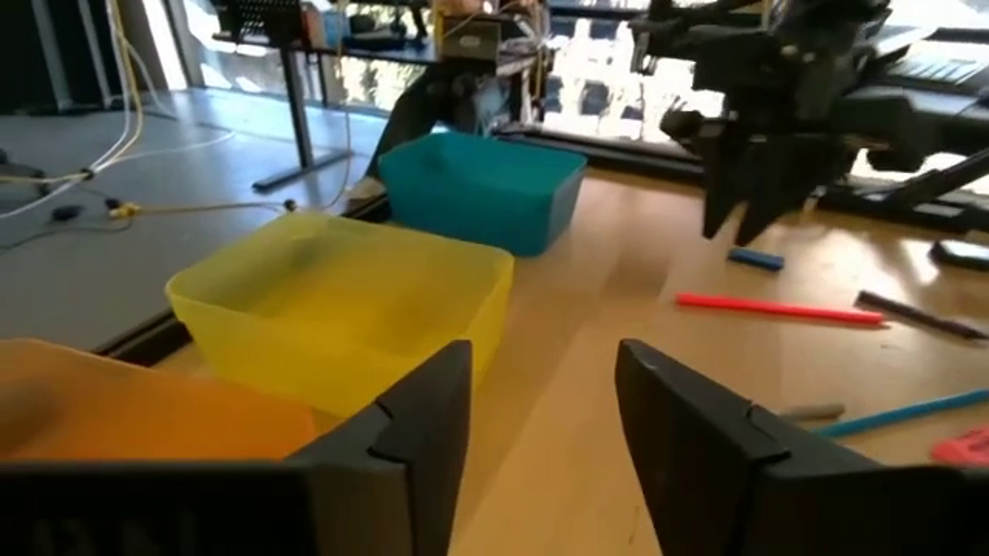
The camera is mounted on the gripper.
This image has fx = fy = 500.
### If the end effector should aim straight at the orange bin near (108, 405), what in-plane move is needed?
[1] left by 0.210 m, up by 0.089 m [2] left by 0.210 m, down by 0.089 m [3] right by 0.210 m, up by 0.089 m [4] right by 0.210 m, down by 0.089 m
2

### Side offset from my fingertips to the yellow bin near (348, 301)?
[1] right by 0.131 m [2] left by 0.131 m
2

### How should I move, left or right, to get my gripper in line with the teal bin near (479, 186)?
[1] right [2] left
2

### Would the hand remain short of the orange bin near (108, 405) following a 0.062 m forward move along its axis?
[1] No [2] Yes
2

### the depth at the yellow bin near (348, 301)?
[1] 0.997 m [2] 0.630 m [3] 0.251 m [4] 0.398 m
4

